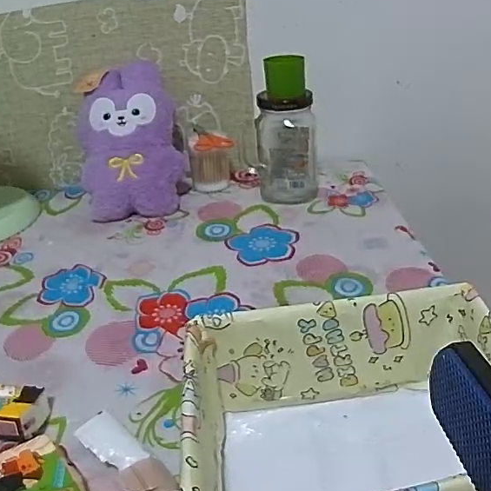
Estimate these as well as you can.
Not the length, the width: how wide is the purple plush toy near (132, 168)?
about 12.1 centimeters

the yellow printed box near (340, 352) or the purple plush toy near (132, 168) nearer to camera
the yellow printed box

